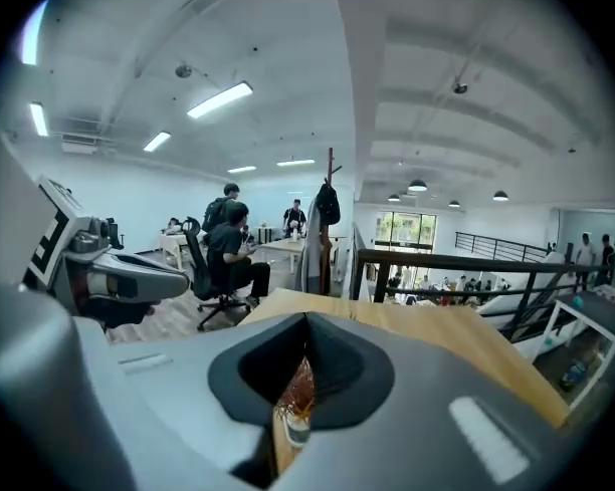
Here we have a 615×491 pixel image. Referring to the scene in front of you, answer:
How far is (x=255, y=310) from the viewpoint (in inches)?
26.22

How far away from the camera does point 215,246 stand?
55.85 inches

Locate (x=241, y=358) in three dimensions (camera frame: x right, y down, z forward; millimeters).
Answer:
(-32, 56, 62)

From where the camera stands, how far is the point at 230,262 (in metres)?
1.387

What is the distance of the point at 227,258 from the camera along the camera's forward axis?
4.459 feet

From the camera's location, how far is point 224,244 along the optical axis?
1.395 meters

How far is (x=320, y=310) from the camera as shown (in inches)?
27.40

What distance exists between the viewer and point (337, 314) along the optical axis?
0.666m

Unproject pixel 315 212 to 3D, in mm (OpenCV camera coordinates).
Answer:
(56, -248, 1115)

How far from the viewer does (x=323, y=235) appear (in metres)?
1.120

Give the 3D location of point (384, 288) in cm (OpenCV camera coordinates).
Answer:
(47.7, 27.3, 87.4)

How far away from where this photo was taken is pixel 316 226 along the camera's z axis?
1.118 meters
